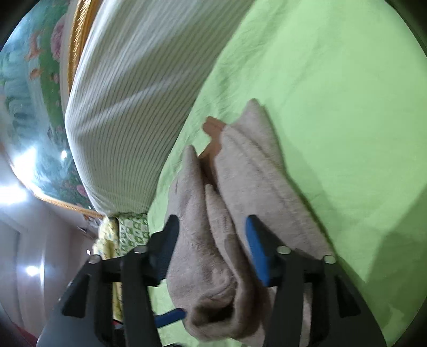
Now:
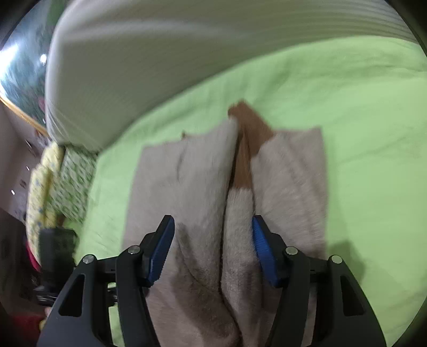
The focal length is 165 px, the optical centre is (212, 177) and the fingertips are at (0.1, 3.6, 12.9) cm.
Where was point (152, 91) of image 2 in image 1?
[159, 144]
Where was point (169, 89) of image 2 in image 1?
[169, 137]
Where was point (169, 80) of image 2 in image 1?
[165, 131]
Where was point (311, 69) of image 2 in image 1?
[237, 61]
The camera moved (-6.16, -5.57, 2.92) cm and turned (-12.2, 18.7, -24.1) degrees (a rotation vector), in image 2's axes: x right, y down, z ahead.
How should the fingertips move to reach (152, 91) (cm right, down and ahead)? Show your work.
In image 1: (159, 144)
Lens distortion: too large to triangulate
Depth ≈ 25.8 cm
Right of the camera ≈ -11.1 cm
Down from the camera ≈ -15.8 cm
Offset = (right, down, depth) − fingertips = (-11.1, -15.8, 25.8) − (0.1, 3.6, 12.9) = (-11.2, -19.4, 12.9) cm
Would the fingertips close on that exact spot? no
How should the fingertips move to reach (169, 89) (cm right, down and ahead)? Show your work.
In image 1: (169, 137)
Lens distortion: too large to triangulate
Depth ≈ 25.2 cm
Right of the camera ≈ -7.5 cm
Down from the camera ≈ -15.5 cm
Offset = (right, down, depth) − fingertips = (-7.5, -15.5, 25.2) − (0.1, 3.6, 12.9) = (-7.6, -19.1, 12.3) cm
Would the fingertips close on that exact spot? no
